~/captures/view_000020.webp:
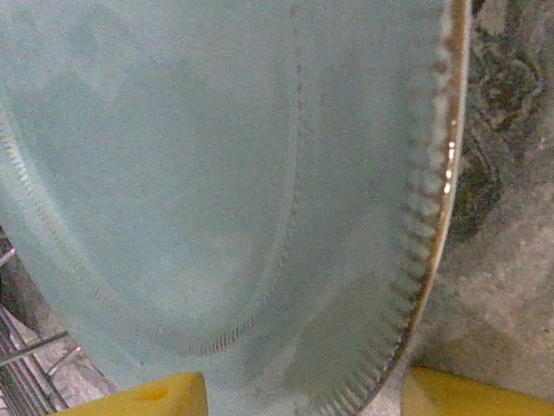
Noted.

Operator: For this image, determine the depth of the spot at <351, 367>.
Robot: Approx. 73 mm.
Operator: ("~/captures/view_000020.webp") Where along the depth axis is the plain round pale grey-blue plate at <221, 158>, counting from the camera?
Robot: Approx. 107 mm.
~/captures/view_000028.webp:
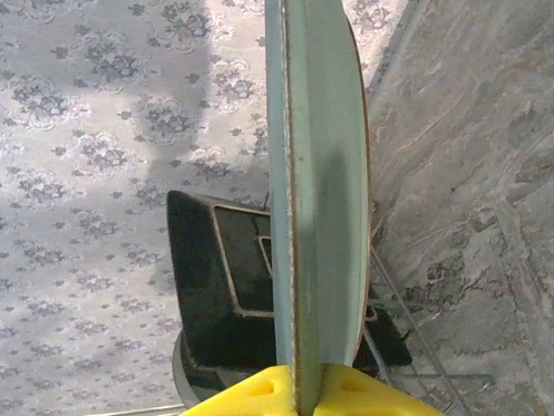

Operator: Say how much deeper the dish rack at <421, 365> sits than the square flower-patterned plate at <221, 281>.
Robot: Approx. 65 mm.
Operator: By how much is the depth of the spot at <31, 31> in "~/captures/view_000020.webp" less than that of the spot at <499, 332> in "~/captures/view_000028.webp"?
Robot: 186 mm.
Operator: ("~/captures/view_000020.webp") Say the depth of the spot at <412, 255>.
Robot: Approx. 55 mm.
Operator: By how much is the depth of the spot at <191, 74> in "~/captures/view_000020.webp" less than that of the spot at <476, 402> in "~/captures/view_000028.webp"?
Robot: 253 mm.
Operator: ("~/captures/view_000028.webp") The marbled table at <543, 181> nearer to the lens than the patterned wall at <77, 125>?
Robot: Yes.
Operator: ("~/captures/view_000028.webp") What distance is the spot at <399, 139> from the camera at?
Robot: Approx. 481 mm.
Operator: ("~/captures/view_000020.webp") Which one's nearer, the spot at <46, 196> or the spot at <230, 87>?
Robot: The spot at <230, 87>.
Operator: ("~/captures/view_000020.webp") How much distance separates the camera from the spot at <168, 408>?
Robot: Approx. 73 mm.
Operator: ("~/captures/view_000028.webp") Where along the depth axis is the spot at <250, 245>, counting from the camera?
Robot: Approx. 408 mm.
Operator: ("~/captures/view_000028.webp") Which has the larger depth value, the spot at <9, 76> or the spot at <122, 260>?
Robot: The spot at <122, 260>.
